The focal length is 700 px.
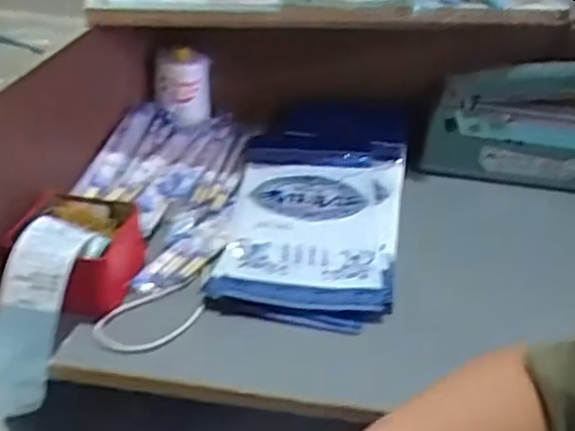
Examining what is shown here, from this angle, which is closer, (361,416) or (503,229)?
(361,416)

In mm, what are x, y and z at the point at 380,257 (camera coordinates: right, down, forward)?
(92, 42, 684)

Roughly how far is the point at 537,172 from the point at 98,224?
1.801ft

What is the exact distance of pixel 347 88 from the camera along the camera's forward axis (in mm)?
912

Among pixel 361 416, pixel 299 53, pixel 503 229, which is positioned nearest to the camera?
pixel 361 416

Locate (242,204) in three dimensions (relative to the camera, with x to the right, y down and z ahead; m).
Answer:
(-0.047, -0.012, 0.743)

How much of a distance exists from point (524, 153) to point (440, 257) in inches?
8.16

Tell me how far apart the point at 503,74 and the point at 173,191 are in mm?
427

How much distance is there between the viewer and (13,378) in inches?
22.31

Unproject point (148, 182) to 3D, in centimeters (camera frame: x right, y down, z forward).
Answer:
(-14.9, -3.6, 75.7)

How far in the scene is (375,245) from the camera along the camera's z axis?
0.711 m

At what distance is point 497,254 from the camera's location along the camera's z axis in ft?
2.755

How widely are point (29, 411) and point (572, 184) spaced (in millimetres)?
682

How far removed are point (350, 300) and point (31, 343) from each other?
26.9 centimetres

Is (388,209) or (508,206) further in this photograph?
(508,206)

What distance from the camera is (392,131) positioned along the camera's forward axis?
0.901 metres

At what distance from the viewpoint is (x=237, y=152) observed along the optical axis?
872mm

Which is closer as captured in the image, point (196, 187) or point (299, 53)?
point (196, 187)

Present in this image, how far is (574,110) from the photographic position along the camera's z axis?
86.6 cm

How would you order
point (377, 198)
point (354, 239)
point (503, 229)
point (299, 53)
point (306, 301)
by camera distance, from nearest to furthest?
1. point (306, 301)
2. point (354, 239)
3. point (377, 198)
4. point (503, 229)
5. point (299, 53)

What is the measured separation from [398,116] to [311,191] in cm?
20.6

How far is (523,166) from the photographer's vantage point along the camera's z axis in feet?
2.874

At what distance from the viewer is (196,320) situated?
23.93 inches
